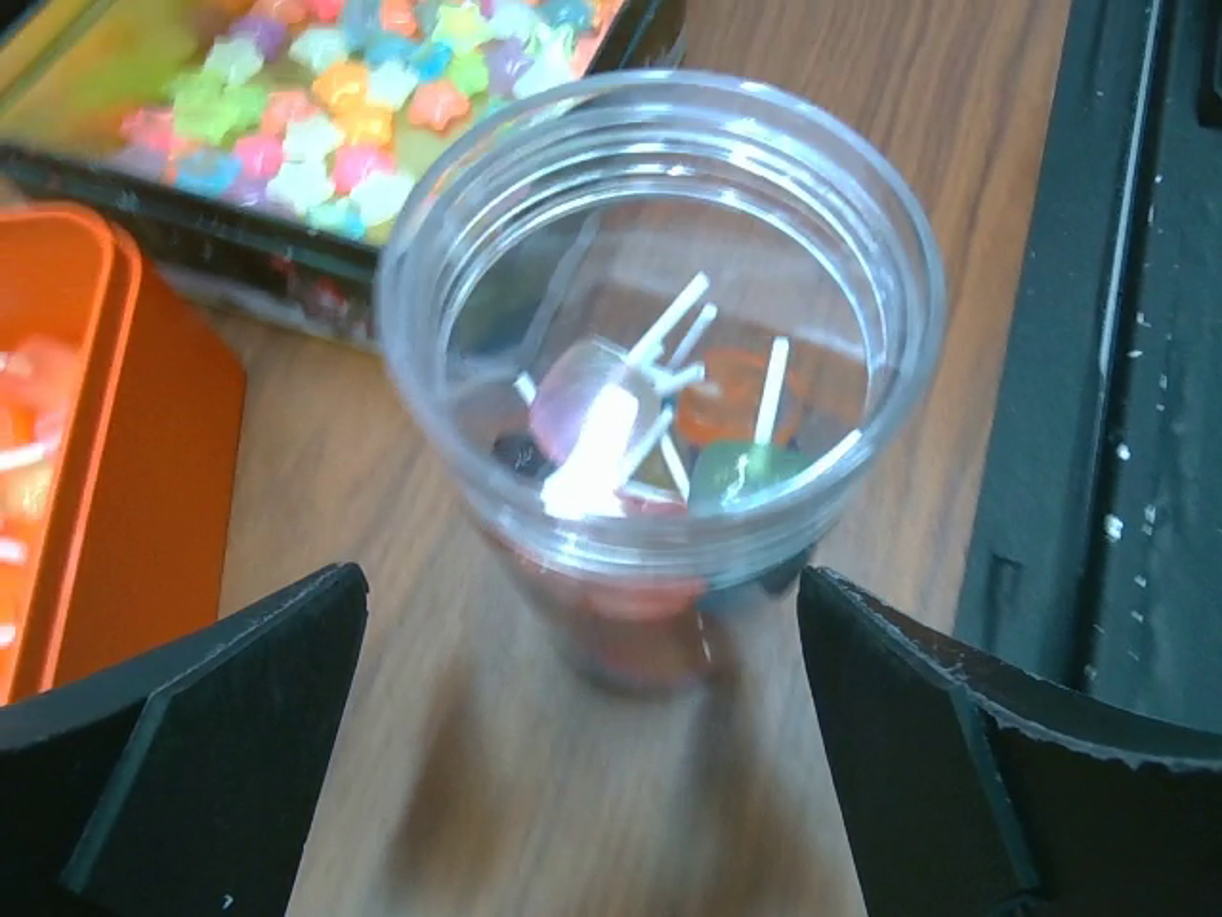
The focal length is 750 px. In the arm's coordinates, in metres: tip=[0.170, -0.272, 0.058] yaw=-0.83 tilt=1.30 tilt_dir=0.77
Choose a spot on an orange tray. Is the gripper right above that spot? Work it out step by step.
Orange tray: pixel (128, 558)
Going straight down, the gripper lands at: (604, 638)
Gap right in the picture ≈ -0.105 m
Gap up in the picture ≈ 0.012 m
Picture right, in the arm's axes = (cos(yaw), sin(yaw)) = (cos(-0.83), sin(-0.83)) = (0.675, -0.738)
Picture up, in the arm's axes = (-sin(yaw), cos(yaw)) = (0.738, 0.675)
Move = gap right × picture right + gap up × picture up = -0.105 × (0.675, -0.738) + 0.012 × (0.738, 0.675) = (-0.062, 0.086) m
Target = tip + move = (0.170, -0.272) + (-0.062, 0.086) = (0.108, -0.186) m
Length of the move = √((-0.062)² + 0.086²) = 0.106 m
Lined up (within 0.02 m)? 0.106 ≥ 0.02, so no
